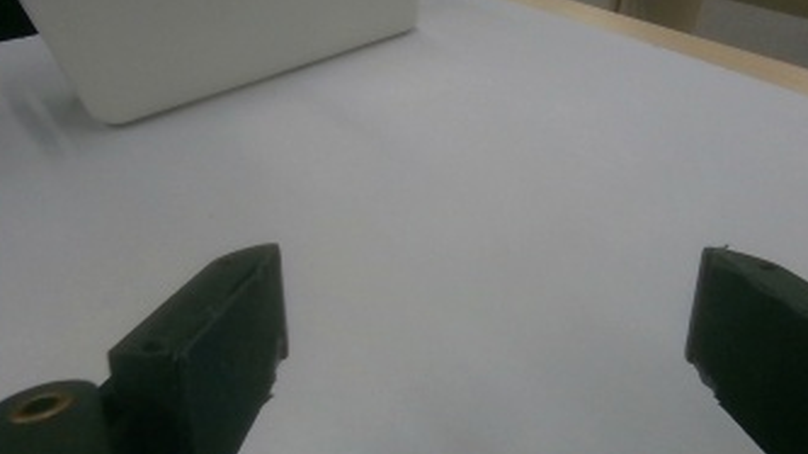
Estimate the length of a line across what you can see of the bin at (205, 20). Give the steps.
Physical size ≈ 24.5 cm
Opposite edges: (42, 36), (399, 36)
Size in the image = 399 − 42 = 357 px
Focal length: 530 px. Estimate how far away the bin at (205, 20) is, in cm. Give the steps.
Depth = focal length × physical size / size in the image = 530 × 24.5 / 357 = 36.4 cm
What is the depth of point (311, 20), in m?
0.384
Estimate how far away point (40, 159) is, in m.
0.324
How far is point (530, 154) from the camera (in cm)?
31.0
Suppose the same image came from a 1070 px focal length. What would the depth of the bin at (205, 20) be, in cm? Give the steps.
Depth = focal length × physical size / size in the image = 1070 × 24.5 / 357 = 73.4 cm
